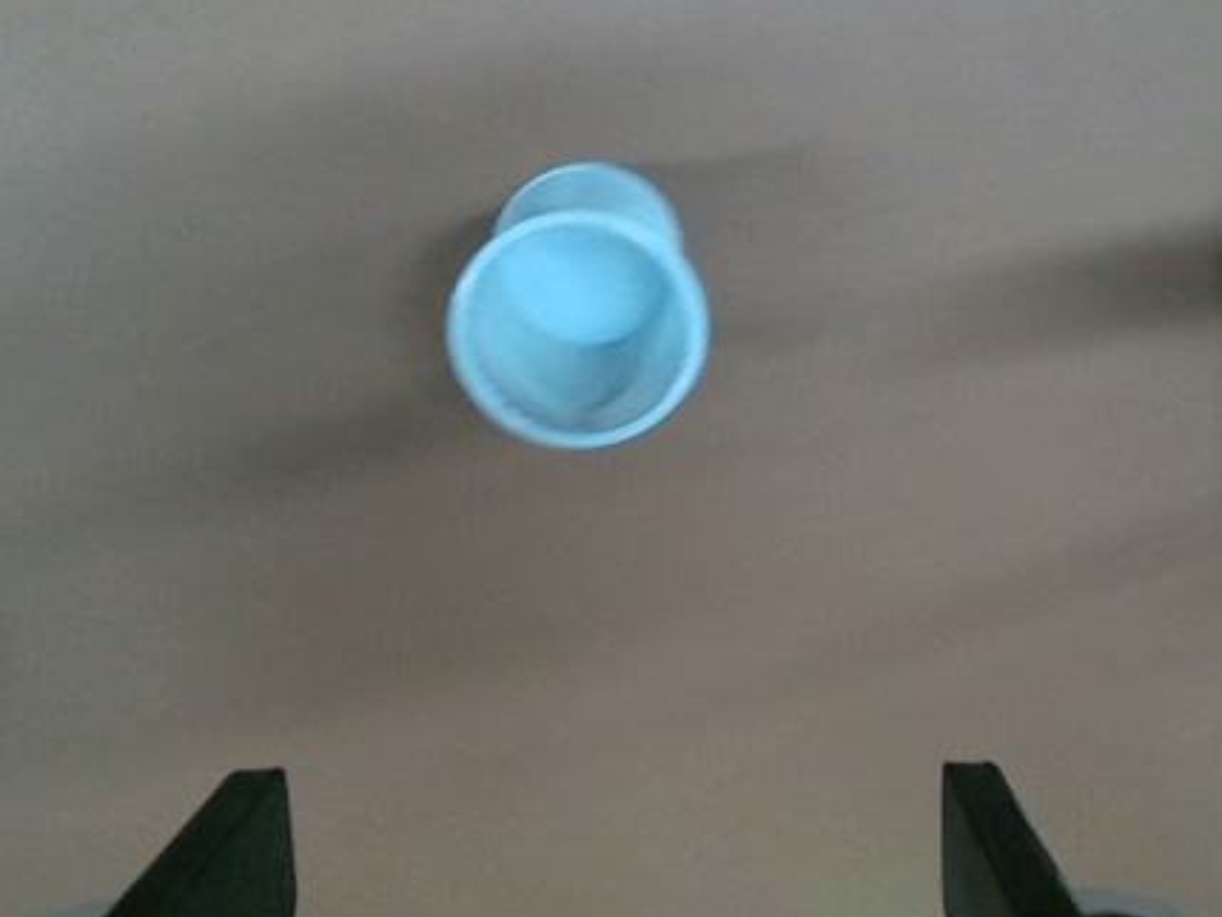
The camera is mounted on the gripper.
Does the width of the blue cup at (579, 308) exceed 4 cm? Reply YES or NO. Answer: YES.
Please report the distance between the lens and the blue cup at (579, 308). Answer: 47.7 cm.
